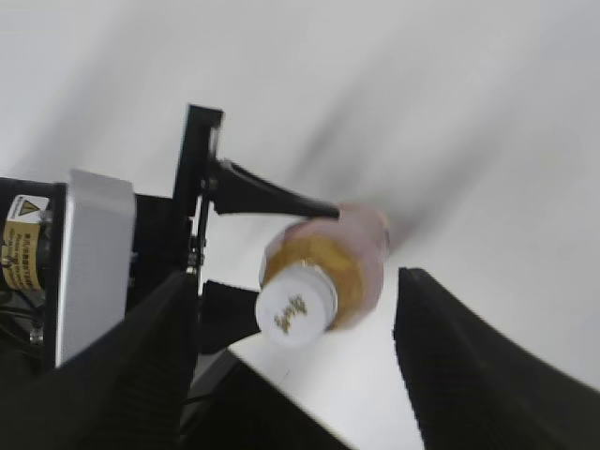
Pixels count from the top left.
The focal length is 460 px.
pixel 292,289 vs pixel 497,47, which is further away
It's pixel 497,47.
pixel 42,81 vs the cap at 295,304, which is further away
It's pixel 42,81.
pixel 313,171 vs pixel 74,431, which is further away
It's pixel 313,171.
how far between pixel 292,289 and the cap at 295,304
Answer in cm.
I'd say 0.6cm.
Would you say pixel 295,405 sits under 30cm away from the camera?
No
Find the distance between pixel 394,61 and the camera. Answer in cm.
Looks like 41.6cm.
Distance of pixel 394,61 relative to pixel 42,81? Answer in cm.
Approximately 39.9cm.
